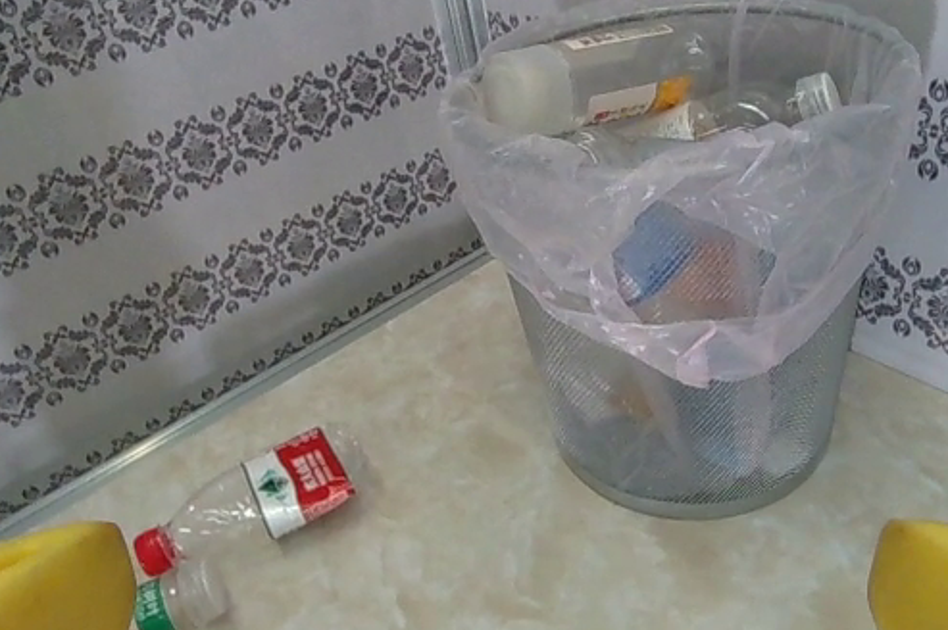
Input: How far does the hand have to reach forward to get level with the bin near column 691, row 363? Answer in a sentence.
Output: Depth-wise, along the approach, the bin near column 691, row 363 lies in front of the fingers by 0.271 meters.
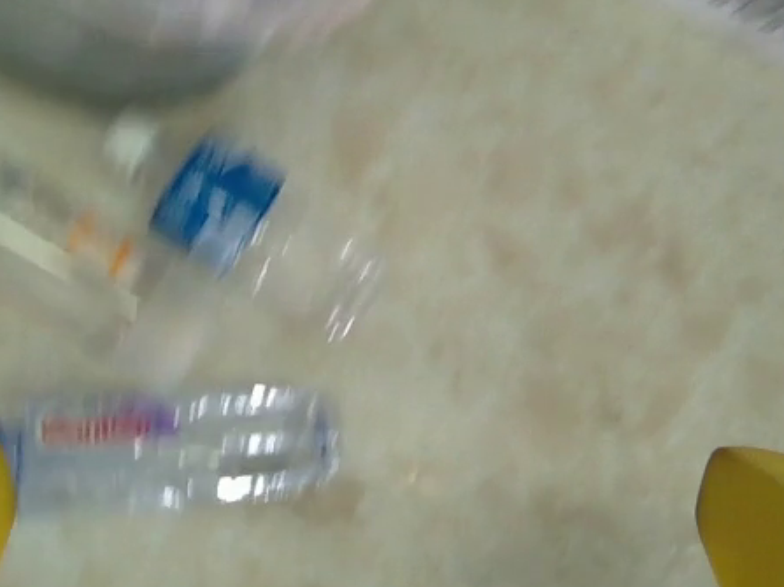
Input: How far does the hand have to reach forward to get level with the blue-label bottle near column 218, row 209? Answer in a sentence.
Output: Depth-wise, along the approach, the blue-label bottle near column 218, row 209 lies in front of the fingers by 0.241 meters.
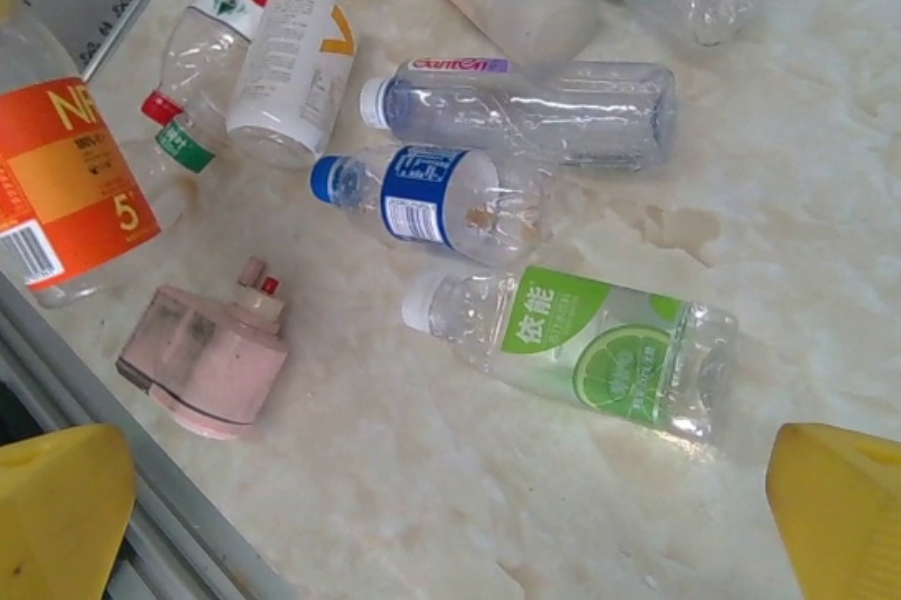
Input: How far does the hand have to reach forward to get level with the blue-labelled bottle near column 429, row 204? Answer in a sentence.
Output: Depth-wise, along the approach, the blue-labelled bottle near column 429, row 204 lies in front of the fingers by 0.236 meters.
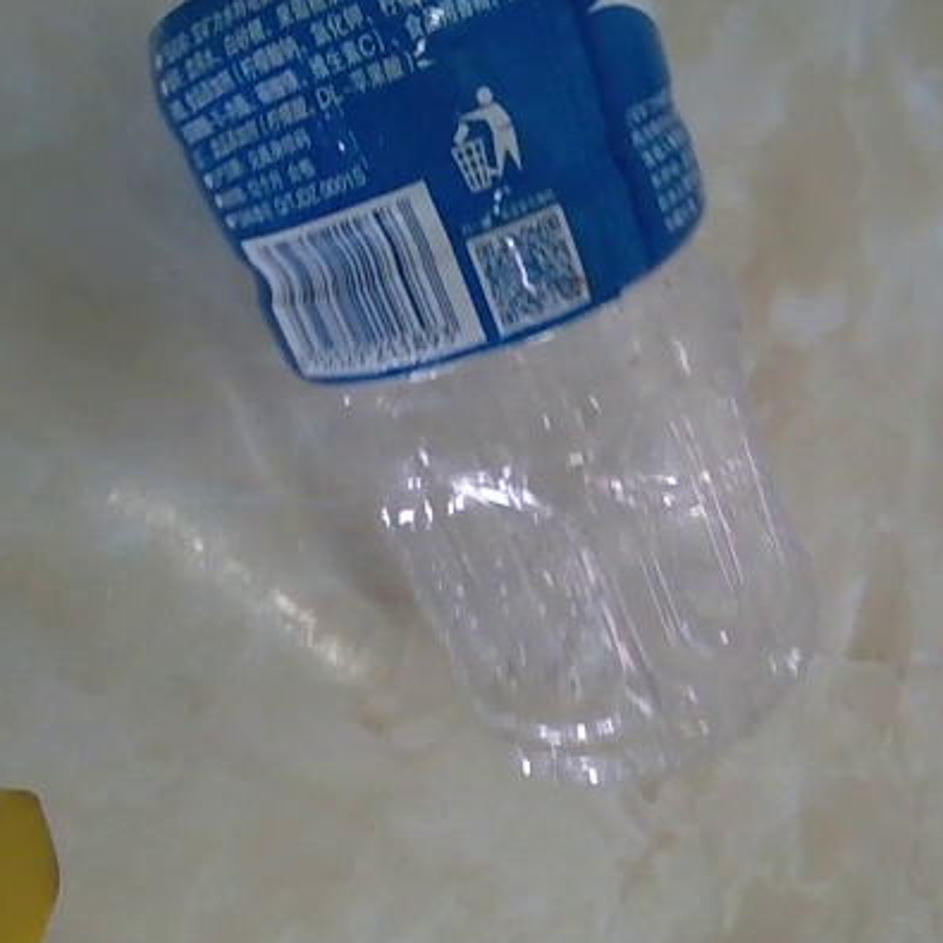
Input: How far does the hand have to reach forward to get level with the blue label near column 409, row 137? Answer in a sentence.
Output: Depth-wise, along the approach, the blue label near column 409, row 137 lies in front of the fingers by 0.036 meters.
